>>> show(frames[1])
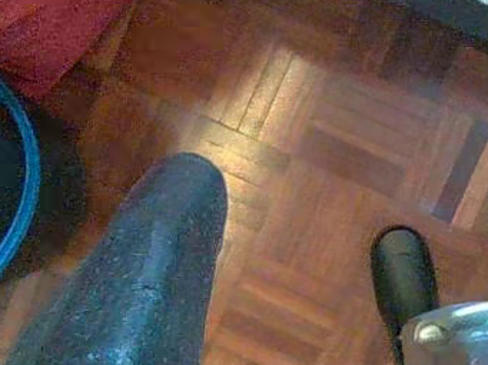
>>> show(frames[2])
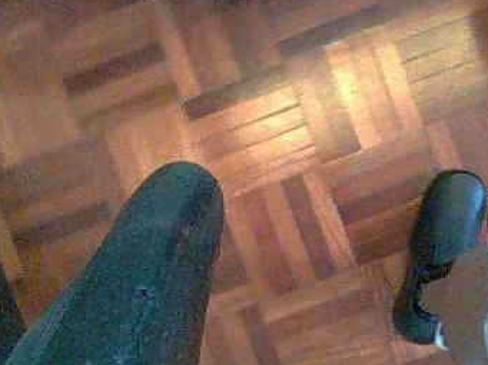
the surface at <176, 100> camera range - 26.8in.
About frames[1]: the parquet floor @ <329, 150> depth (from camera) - 26.3in.
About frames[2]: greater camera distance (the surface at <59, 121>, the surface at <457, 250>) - The surface at <59, 121>.
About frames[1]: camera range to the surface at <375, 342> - 26.3in.
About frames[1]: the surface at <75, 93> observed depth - 28.5in.
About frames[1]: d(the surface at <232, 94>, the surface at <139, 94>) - 4.4in.
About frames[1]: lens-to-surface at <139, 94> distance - 27.9in.
